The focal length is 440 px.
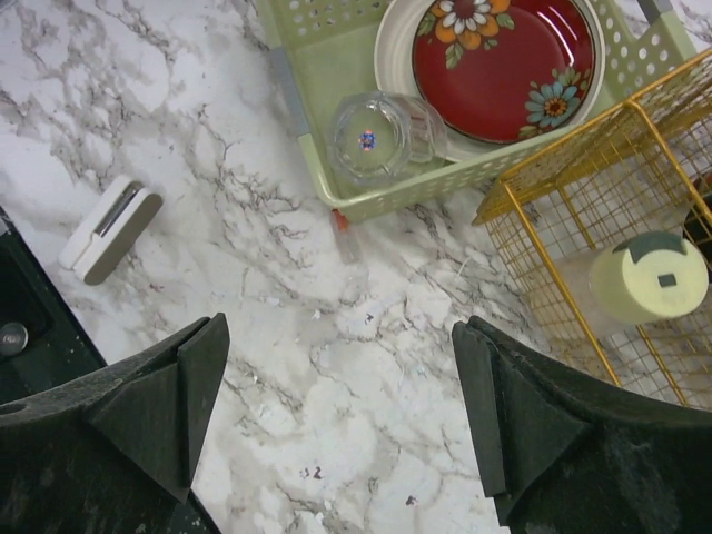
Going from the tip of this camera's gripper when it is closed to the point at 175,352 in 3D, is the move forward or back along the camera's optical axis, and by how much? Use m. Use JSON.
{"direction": "back", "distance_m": 0.040}

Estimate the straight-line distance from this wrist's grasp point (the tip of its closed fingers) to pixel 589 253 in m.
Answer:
0.21

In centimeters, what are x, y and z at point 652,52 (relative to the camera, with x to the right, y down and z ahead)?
(23.2, -17.2, 34.0)

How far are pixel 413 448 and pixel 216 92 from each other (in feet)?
1.26

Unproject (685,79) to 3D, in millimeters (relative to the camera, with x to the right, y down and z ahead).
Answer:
(192, -112, 254)

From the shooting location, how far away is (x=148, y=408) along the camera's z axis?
0.303 feet

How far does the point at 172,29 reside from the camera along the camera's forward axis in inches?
17.82

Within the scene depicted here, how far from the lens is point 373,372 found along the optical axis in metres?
0.38

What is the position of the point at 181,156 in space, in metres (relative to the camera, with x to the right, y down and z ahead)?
(-0.174, -0.112, 0.426)

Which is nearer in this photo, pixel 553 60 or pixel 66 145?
pixel 553 60

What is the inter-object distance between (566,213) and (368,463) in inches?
10.90

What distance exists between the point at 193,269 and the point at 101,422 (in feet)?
1.14

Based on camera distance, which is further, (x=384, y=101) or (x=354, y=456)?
(x=354, y=456)

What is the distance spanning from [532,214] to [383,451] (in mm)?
243

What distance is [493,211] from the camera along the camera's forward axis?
1.136ft

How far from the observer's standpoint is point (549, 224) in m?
0.39

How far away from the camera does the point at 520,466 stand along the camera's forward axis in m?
0.09

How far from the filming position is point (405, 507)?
35.4 cm

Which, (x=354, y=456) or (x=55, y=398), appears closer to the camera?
(x=55, y=398)

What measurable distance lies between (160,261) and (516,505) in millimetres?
388

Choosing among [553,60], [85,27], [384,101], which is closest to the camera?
[384,101]

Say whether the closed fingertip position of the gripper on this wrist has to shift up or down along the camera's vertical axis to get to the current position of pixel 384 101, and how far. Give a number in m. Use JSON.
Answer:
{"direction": "up", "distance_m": 0.136}

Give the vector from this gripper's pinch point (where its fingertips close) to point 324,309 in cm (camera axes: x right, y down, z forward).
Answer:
(-2.5, 1.6, 23.9)

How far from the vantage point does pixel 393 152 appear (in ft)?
1.00

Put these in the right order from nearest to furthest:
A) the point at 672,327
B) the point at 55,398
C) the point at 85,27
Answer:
the point at 55,398, the point at 672,327, the point at 85,27

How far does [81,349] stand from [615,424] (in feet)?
1.48

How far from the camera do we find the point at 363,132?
30.8cm
